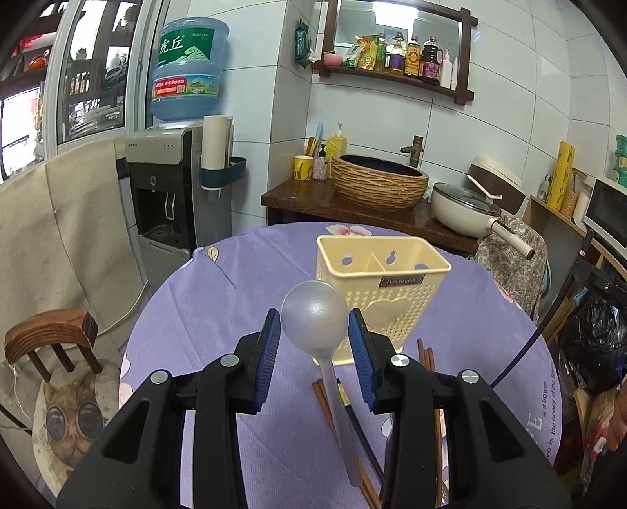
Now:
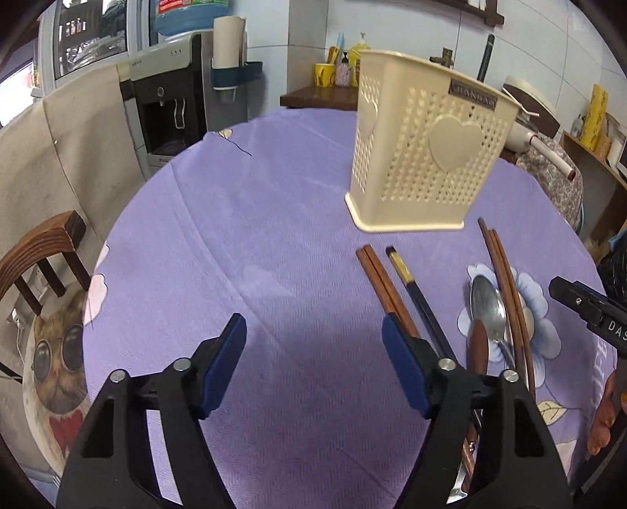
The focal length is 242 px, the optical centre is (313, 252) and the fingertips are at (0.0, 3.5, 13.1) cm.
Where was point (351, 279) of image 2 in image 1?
[307, 404]
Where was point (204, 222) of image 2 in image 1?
[204, 353]
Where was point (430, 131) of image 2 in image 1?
[365, 311]
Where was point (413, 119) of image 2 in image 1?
[350, 308]
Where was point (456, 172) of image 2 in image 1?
[389, 325]
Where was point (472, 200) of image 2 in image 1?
[407, 333]
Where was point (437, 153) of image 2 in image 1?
[371, 321]
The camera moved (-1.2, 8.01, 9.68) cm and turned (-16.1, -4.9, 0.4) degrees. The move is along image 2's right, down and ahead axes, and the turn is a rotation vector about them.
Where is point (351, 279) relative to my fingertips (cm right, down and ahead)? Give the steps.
Same point in image 1: (307, 404)
Lens distortion: too large to triangulate
Estimated depth ≈ 18.0 cm
Right of the camera = (x − centre x) × depth ÷ focal length = (351 − 313) × 18.0 ÷ 242 = 2.8 cm
Down from the camera = (y − centre y) × depth ÷ focal length = (279 − 252) × 18.0 ÷ 242 = 2.0 cm
Offset = (right, down, depth) − fingertips = (2.8, 2.0, 18.0) − (0.0, 3.5, 13.1) = (2.8, -1.5, 4.9) cm
Would the fingertips close on that exact spot? no
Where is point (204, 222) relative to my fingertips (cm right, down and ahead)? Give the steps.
Same point in image 1: (204, 353)
Lens distortion: too large to triangulate
Estimated depth ≈ 21.4 cm
Right of the camera ≈ -10.5 cm
Down from the camera ≈ -2.9 cm
Offset = (right, down, depth) − fingertips = (-10.5, -2.9, 21.4) − (0.0, 3.5, 13.1) = (-10.5, -6.4, 8.3) cm
Would the fingertips close on that exact spot? no
